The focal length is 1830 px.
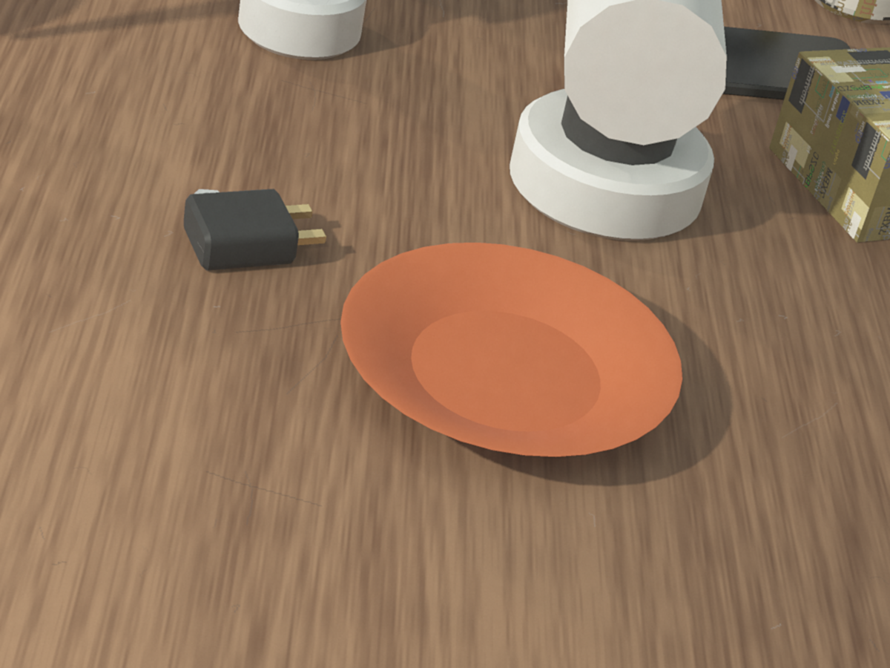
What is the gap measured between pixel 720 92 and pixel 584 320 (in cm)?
13.6

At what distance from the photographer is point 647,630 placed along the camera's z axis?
0.732 metres

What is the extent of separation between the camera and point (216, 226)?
869mm

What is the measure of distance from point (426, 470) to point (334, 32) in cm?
35.5

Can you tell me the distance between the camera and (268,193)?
900 mm

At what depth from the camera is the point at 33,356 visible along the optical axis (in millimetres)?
805

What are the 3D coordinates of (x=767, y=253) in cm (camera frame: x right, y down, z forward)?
(17.1, -4.3, 97.4)

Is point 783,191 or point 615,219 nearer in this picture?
point 615,219

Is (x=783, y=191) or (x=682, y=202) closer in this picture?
(x=682, y=202)

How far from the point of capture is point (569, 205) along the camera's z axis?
95.0 cm

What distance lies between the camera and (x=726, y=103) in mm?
1101

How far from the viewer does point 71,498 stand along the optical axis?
0.738 m

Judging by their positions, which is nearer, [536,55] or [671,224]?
[671,224]

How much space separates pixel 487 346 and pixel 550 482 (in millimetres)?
91

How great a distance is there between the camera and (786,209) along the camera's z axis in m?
1.013

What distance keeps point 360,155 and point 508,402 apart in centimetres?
21.5

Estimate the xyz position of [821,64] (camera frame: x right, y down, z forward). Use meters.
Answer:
(0.209, -0.149, 1.018)
